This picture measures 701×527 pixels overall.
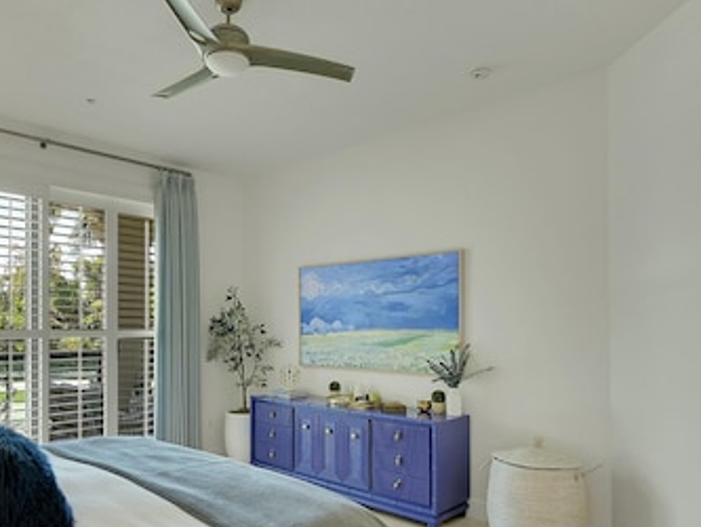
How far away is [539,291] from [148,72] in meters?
2.64

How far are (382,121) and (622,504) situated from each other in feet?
9.18

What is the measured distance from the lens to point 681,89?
9.60ft

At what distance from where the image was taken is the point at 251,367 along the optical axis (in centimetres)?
510

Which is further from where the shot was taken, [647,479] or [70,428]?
[70,428]

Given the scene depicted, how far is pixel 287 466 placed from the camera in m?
4.23

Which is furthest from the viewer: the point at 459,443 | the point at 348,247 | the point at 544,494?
the point at 348,247

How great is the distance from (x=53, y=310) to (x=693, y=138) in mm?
3980

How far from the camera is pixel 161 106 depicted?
363cm

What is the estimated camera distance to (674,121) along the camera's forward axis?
2954 mm

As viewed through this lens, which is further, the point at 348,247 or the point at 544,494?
the point at 348,247

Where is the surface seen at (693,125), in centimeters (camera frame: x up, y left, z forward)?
(59, -150, 284)

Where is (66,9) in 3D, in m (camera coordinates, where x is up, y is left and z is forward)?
(1.13, 1.29, 2.53)

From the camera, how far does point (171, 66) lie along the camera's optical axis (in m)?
3.12

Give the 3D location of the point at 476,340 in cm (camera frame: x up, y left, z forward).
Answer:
(-53, -81, 385)

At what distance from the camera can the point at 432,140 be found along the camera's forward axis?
13.8 feet

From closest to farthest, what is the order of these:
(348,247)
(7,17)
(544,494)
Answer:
(7,17) → (544,494) → (348,247)

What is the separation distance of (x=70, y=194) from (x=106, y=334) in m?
1.11

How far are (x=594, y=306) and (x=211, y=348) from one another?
3091 mm

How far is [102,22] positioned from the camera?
2641 millimetres

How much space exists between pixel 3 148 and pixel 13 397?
5.73 feet

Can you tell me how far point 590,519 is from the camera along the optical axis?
10.8 ft

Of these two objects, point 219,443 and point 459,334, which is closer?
point 459,334
